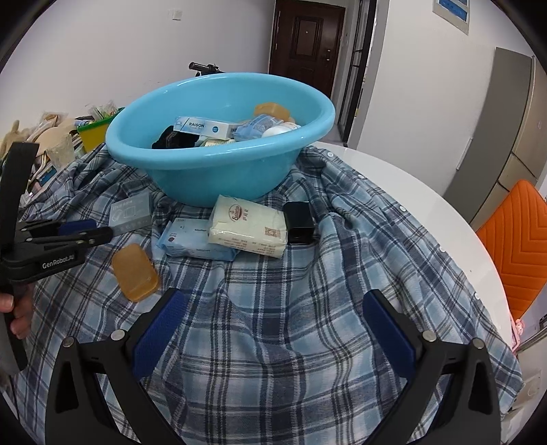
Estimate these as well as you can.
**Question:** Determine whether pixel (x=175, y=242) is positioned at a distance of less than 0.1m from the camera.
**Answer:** No.

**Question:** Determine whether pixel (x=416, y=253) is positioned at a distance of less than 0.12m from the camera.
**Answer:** No.

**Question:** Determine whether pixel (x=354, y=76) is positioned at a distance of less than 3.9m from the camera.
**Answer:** Yes.

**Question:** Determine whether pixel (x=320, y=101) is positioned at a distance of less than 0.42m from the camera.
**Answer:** Yes.

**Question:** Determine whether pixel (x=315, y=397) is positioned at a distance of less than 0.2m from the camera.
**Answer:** Yes.

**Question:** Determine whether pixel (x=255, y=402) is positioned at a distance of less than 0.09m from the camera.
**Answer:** No.

